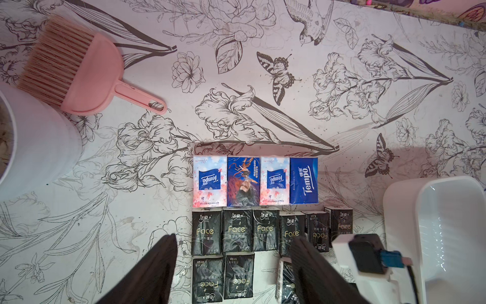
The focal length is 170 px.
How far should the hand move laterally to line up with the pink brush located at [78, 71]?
Left: 23.0 cm
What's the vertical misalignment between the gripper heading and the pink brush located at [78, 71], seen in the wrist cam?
Up: 7.0 cm
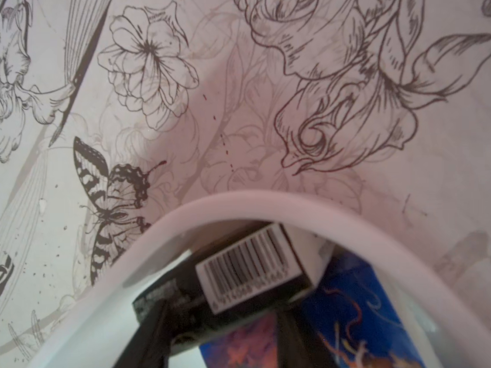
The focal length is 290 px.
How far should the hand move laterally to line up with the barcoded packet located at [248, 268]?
Right: 0.6 cm
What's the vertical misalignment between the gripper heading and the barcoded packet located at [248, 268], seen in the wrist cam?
Up: 1.9 cm
